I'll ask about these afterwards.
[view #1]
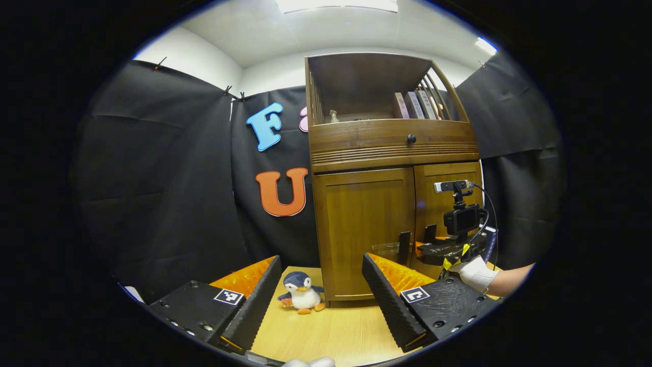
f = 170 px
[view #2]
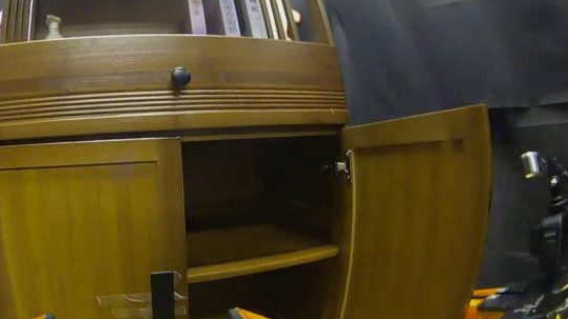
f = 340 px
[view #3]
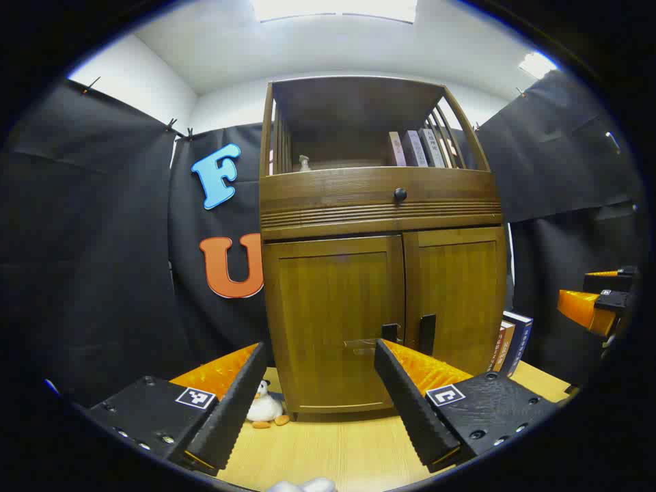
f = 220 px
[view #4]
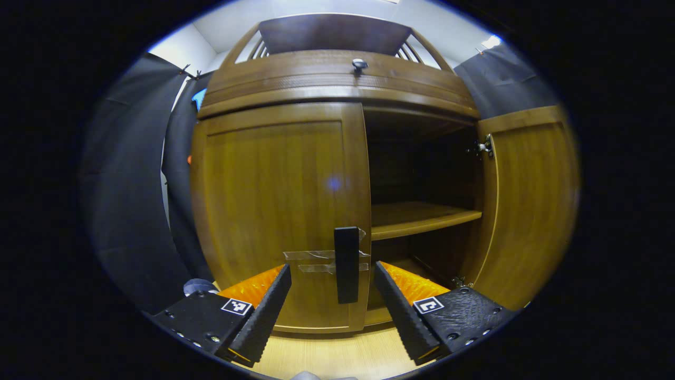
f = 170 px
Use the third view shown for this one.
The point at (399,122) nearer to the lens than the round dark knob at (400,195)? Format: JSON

{"result": false}

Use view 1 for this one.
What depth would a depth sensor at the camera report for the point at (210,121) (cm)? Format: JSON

{"result_cm": 68.5}

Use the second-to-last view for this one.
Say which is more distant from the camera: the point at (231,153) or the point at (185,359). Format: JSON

{"result": "point at (231,153)"}

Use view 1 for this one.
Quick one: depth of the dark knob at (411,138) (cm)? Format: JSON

{"result_cm": 36.3}

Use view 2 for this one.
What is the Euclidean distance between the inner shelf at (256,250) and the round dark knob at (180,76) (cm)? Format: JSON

{"result_cm": 33.0}

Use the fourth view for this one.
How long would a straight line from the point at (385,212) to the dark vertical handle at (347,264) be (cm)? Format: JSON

{"result_cm": 19.5}

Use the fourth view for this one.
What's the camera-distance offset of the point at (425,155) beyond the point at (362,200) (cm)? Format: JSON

{"result_cm": 24.5}

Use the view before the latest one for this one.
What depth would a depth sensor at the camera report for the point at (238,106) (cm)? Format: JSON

{"result_cm": 108.6}

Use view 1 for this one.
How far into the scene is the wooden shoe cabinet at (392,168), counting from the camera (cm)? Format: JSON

{"result_cm": 38.7}

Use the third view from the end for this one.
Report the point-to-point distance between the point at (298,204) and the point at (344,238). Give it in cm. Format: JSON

{"result_cm": 15.5}

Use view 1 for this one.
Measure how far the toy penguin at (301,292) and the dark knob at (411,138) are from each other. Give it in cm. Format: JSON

{"result_cm": 62.8}

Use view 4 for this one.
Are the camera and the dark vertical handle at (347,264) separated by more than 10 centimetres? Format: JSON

{"result": true}

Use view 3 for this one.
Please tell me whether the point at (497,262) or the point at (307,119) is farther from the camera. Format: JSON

{"result": "point at (307,119)"}

